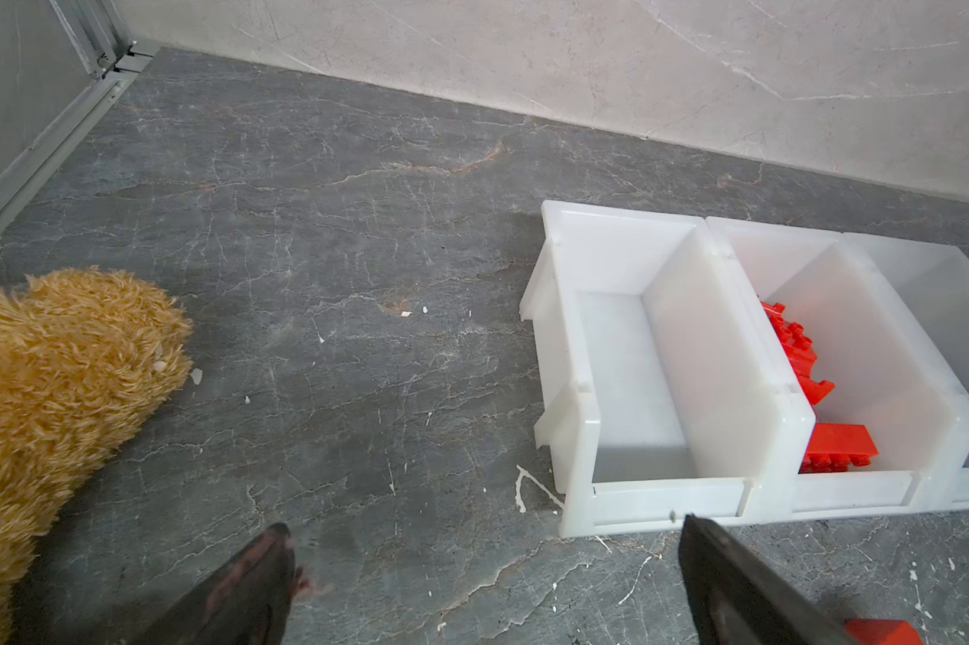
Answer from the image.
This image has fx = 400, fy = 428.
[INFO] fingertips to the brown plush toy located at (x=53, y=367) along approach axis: 7 centimeters
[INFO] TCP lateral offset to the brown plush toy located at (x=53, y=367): 17 centimeters left
